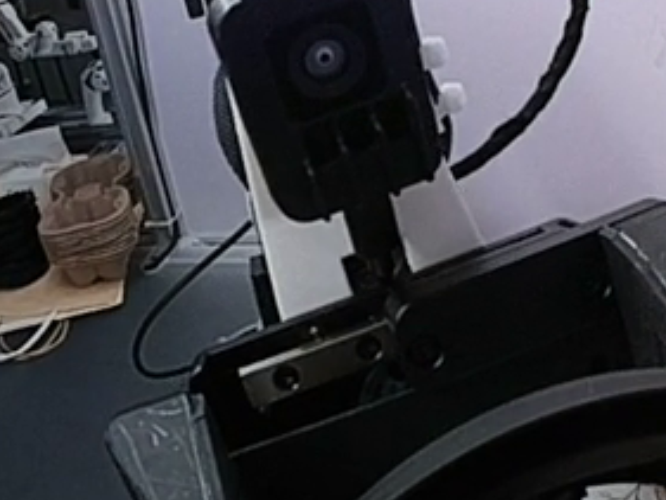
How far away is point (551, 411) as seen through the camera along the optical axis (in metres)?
0.082

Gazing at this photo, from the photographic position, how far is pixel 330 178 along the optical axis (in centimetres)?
16.1

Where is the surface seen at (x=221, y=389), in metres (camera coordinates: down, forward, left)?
(0.032, 0.180, 0.025)

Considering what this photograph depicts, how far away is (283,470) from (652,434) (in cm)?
11.0

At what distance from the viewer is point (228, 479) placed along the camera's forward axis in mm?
152

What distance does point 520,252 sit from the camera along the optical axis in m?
0.170

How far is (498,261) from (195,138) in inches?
30.51

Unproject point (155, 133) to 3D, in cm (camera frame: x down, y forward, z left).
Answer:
(-13.6, 92.2, 20.7)

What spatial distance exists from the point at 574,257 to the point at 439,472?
9.8cm

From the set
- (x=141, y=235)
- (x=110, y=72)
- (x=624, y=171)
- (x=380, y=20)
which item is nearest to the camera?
(x=380, y=20)

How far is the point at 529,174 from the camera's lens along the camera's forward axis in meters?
0.828

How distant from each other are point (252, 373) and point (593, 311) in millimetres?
78

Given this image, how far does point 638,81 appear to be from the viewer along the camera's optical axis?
74.3 centimetres

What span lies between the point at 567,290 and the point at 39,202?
88.4 cm

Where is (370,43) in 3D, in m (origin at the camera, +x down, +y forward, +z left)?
(-0.039, 0.148, -0.007)

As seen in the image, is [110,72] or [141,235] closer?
[110,72]

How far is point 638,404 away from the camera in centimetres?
7.9

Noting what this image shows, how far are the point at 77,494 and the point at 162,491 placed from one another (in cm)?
53.8

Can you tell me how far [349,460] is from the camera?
0.176 metres

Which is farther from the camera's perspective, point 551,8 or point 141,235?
point 141,235

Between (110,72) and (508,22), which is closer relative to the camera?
(508,22)

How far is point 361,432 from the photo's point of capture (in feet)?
0.577

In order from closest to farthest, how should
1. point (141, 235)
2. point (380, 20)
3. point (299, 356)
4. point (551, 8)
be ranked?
point (380, 20), point (299, 356), point (551, 8), point (141, 235)
